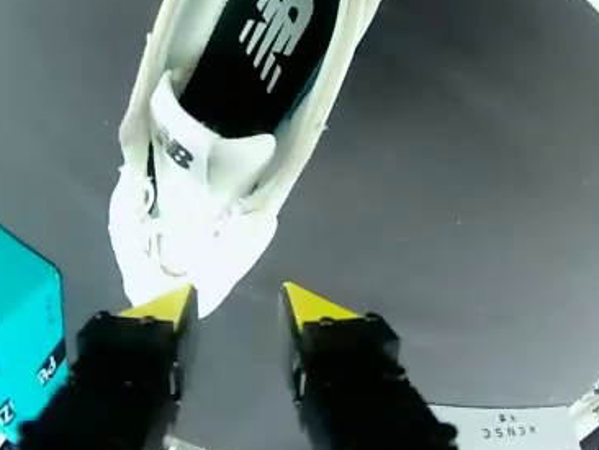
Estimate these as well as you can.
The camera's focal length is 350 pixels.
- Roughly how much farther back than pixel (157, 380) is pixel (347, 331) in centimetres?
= 3.1
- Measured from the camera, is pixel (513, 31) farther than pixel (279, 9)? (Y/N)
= Y
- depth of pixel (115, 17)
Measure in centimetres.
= 18.3
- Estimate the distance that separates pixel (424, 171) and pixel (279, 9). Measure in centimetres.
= 14.3
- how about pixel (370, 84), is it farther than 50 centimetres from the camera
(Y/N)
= N
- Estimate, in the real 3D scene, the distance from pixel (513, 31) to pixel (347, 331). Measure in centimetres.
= 21.7
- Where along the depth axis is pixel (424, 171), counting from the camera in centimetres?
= 22.4
